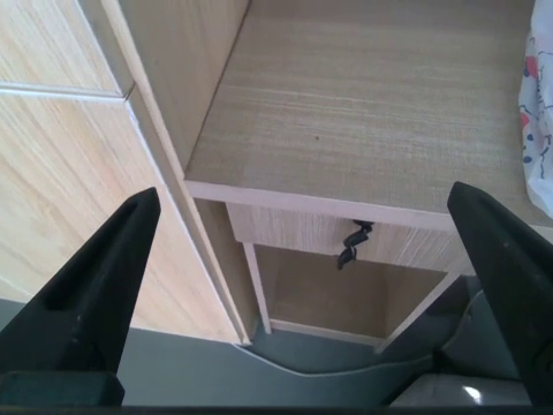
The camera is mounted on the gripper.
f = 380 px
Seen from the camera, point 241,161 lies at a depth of thirteen inches.
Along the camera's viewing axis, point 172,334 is thirty-three inches out.
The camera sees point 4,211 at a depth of fifteen inches.
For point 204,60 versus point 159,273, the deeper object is point 159,273.
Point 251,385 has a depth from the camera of thirty-one inches.
